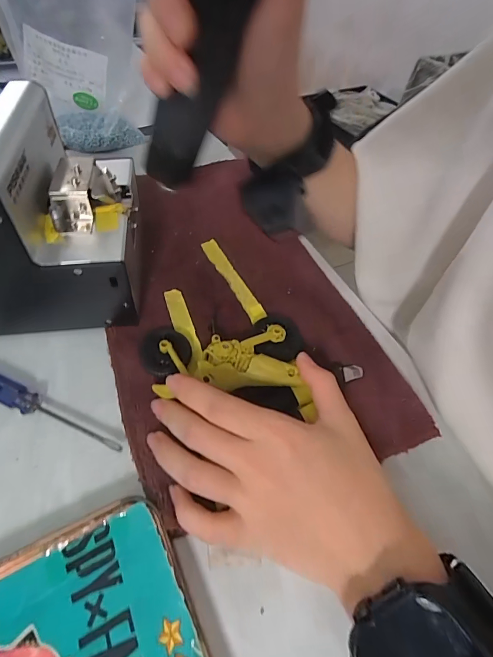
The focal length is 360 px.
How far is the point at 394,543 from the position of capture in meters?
0.206

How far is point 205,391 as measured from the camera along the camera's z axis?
0.223 meters

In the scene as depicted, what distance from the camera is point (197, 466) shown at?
0.705ft

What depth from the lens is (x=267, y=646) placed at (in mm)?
214

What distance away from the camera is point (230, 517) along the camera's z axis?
215 millimetres

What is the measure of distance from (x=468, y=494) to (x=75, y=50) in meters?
0.504

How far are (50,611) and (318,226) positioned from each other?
12.85 inches

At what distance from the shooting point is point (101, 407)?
0.259 m

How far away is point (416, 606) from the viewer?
0.593ft

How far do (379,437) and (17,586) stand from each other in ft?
0.728

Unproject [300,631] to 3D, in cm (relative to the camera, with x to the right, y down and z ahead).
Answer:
(2.3, 14.5, 21.9)

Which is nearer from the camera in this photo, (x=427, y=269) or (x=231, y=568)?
(x=231, y=568)

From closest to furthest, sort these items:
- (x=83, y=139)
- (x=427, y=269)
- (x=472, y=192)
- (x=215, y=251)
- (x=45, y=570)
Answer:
(x=45, y=570) → (x=472, y=192) → (x=427, y=269) → (x=215, y=251) → (x=83, y=139)

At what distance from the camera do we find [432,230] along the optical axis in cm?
27.7

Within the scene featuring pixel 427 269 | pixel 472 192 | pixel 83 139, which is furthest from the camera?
pixel 83 139

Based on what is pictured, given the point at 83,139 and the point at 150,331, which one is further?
the point at 83,139

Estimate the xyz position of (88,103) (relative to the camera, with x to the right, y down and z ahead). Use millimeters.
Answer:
(-188, -268, 359)

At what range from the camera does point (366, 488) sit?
0.213 m

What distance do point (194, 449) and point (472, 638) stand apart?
0.438 ft

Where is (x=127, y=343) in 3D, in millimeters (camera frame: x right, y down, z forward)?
(-92, 7, 269)

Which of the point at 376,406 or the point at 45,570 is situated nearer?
the point at 45,570

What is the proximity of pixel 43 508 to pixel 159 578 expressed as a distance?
0.254ft

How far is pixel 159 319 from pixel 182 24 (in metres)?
0.203
